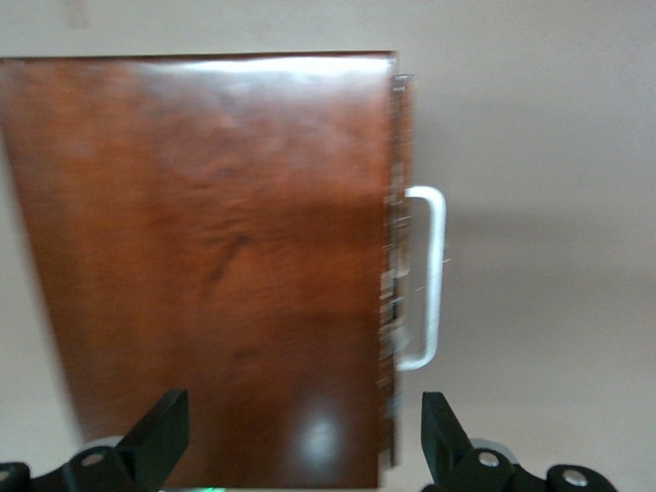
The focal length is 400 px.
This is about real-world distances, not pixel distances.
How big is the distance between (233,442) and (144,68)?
0.936ft

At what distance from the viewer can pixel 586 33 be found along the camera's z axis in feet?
1.352

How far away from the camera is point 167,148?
10.01 inches

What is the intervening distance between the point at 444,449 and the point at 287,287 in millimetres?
182

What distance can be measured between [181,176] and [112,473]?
0.195 m

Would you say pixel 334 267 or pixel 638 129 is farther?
pixel 638 129

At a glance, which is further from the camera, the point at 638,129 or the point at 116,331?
the point at 638,129

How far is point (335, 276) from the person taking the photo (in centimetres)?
28.0

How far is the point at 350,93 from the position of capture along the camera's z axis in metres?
0.243

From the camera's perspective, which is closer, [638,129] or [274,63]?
[274,63]

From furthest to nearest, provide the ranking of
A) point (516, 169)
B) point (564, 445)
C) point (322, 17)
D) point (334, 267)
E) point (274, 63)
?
point (564, 445) > point (516, 169) > point (322, 17) > point (334, 267) > point (274, 63)

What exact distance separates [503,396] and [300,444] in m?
0.352

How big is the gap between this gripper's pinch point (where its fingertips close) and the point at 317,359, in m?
0.138

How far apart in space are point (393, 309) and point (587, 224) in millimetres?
328

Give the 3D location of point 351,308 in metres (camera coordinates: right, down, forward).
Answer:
(0.014, 0.042, 0.287)

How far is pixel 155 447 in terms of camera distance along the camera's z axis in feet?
0.409

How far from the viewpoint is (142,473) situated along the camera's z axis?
0.117 meters

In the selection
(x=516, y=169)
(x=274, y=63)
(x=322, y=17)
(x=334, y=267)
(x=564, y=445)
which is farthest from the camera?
(x=564, y=445)

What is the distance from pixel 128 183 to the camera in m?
0.262

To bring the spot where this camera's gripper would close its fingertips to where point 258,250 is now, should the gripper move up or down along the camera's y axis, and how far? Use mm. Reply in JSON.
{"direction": "up", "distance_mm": 62}

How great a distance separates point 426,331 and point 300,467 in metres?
0.255

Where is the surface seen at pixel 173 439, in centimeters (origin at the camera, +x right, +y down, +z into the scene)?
(-5.5, 6.6, 13.8)

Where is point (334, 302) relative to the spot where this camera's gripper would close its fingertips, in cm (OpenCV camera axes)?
(1.3, -2.5, 12.2)

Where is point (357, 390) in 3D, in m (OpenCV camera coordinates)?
(0.020, 0.109, 0.308)

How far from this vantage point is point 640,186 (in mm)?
458

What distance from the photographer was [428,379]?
0.546 m

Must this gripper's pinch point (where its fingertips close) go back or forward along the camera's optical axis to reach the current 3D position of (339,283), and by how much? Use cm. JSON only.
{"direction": "forward", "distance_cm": 11.7}
